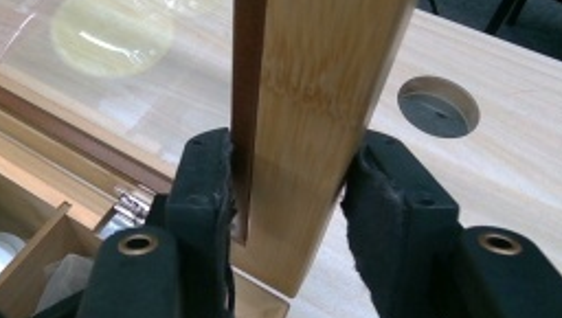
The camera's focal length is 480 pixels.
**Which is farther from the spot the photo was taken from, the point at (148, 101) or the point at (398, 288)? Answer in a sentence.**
I think the point at (148, 101).

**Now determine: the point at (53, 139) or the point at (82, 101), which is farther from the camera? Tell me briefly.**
The point at (82, 101).

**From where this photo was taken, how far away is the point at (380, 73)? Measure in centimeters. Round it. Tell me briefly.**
7 centimetres, roughly.

